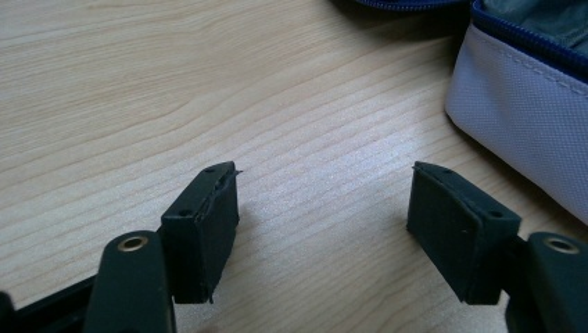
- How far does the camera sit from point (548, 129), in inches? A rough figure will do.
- 4 in, roughly.
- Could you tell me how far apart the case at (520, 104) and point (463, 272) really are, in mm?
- My estimate is 68 mm.
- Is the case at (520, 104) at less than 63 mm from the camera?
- nope
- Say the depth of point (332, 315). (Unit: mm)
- The depth is 94 mm.
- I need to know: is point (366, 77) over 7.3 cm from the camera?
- yep
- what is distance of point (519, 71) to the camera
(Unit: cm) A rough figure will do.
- 10 cm, roughly.
